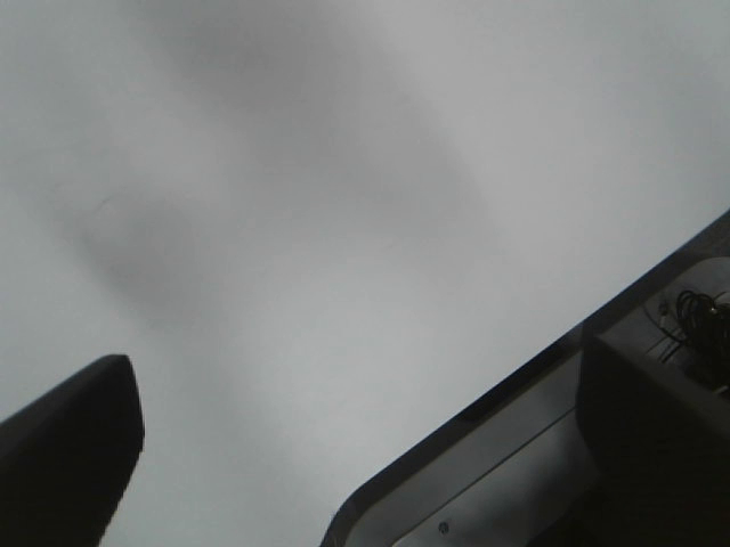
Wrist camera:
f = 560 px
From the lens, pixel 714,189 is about 298 millimeters away.
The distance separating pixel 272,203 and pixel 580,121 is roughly 154 millimeters.
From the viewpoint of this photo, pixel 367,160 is 251 millimeters away.
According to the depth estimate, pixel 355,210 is 253 millimeters from the camera.
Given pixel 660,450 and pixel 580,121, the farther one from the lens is pixel 580,121.
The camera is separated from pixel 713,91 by 291 millimeters.
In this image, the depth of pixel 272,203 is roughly 244 millimeters.
